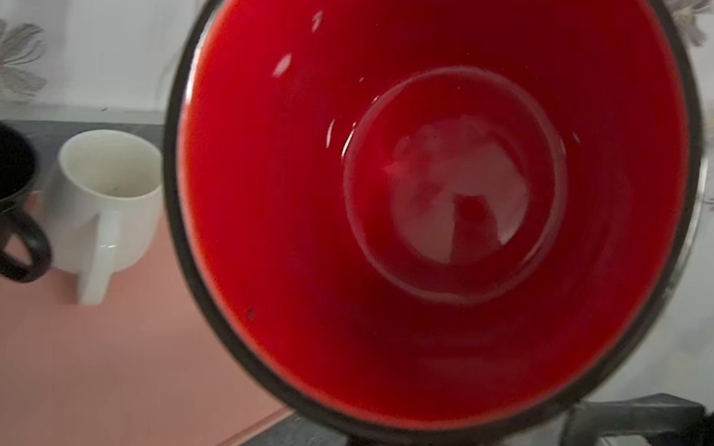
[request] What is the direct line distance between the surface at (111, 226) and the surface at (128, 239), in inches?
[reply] 1.4
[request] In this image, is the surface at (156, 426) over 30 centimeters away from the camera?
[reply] yep
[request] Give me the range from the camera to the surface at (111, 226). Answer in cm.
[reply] 42.7
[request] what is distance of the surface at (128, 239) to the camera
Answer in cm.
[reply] 46.1
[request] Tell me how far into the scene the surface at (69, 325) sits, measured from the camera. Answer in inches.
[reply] 17.6
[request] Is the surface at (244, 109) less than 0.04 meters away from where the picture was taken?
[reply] nope
